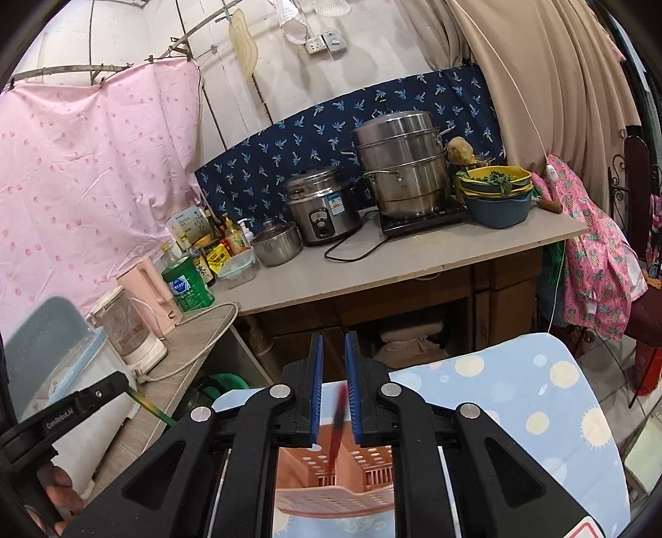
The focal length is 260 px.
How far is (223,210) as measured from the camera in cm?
121.8

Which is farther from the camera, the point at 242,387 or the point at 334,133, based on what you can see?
the point at 334,133

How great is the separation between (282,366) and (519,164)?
4.154ft

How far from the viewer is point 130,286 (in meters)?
0.582

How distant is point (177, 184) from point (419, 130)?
3.443 feet

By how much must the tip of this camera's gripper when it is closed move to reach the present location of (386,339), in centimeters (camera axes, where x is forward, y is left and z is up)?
(96.2, -23.4, -23.1)

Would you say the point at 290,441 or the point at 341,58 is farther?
the point at 341,58

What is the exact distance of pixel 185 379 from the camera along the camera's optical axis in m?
0.459

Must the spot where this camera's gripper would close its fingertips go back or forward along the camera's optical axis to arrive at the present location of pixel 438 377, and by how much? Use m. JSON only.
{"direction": "forward", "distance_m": 0.224}

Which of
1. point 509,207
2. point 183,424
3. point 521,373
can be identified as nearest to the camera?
point 183,424

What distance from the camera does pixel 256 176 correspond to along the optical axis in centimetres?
110.9

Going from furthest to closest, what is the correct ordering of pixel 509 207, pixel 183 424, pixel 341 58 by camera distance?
pixel 341 58
pixel 509 207
pixel 183 424

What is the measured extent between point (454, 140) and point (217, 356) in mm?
1078

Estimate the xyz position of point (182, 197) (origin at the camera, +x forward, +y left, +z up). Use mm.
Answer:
(1054, 735, 393)

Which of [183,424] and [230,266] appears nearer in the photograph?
[183,424]

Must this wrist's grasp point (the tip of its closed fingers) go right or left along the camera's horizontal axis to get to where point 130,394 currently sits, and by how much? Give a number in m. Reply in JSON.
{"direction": "left", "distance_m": 0.181}

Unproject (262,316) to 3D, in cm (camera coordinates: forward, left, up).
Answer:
(86.1, 24.5, -13.4)

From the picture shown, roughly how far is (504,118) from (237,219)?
1.345 metres

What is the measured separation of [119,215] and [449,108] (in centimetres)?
135.4

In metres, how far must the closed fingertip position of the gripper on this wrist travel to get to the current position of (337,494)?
0.148

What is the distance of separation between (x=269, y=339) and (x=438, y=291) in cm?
62.0

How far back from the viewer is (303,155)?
102.6cm

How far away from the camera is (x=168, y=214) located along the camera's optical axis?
0.988 m

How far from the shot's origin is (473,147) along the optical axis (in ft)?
2.691

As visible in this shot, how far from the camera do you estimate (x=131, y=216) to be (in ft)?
2.425

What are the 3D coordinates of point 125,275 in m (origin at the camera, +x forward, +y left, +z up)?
(0.577, 0.613, 0.009)

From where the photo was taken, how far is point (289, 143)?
1002mm
